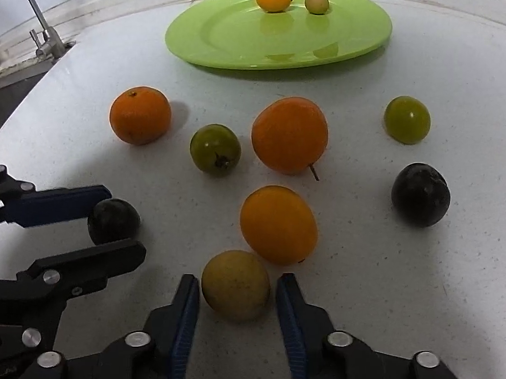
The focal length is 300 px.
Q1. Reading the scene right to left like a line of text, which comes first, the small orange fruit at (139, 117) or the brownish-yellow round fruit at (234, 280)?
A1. the brownish-yellow round fruit

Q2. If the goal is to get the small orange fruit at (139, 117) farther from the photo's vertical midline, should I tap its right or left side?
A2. right

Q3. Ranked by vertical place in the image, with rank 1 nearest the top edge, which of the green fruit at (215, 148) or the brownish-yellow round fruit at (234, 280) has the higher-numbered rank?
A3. the brownish-yellow round fruit

